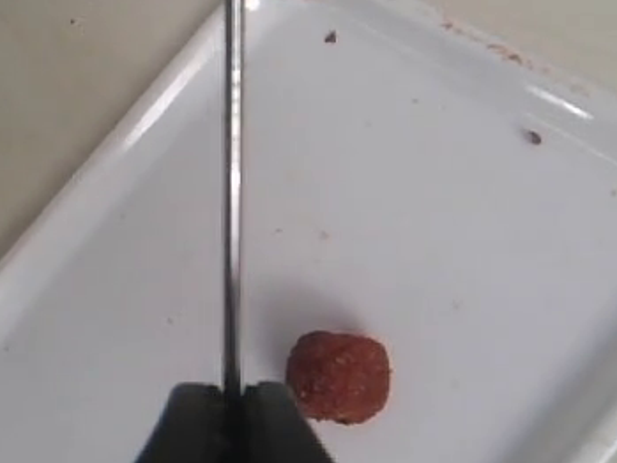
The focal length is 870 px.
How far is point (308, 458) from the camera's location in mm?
95

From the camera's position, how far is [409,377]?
0.808 ft

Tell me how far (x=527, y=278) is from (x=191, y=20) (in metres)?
0.164

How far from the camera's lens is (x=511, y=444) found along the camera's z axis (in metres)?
0.231

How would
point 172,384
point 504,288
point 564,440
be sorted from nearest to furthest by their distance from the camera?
1. point 564,440
2. point 504,288
3. point 172,384

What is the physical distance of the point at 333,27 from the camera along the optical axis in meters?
0.301

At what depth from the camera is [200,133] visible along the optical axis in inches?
12.02

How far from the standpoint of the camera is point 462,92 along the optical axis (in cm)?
27.4

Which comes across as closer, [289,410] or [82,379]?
[289,410]

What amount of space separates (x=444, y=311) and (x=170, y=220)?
0.329 feet

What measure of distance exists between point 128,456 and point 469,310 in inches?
4.44

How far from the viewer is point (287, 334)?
0.264m

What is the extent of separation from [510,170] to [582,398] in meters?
0.067

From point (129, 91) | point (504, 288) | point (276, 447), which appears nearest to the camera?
point (276, 447)

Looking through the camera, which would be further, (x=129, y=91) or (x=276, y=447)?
(x=129, y=91)

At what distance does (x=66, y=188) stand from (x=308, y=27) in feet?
0.341

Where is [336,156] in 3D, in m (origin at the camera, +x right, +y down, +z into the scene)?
(0.009, -0.024, 0.281)

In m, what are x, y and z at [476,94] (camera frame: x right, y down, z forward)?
(0.051, -0.042, 0.272)

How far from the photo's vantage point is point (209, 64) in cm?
31.2

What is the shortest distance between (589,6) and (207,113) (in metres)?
0.127

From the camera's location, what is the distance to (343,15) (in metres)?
0.301

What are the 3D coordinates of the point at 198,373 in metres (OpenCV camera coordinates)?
(-0.034, 0.044, 0.270)
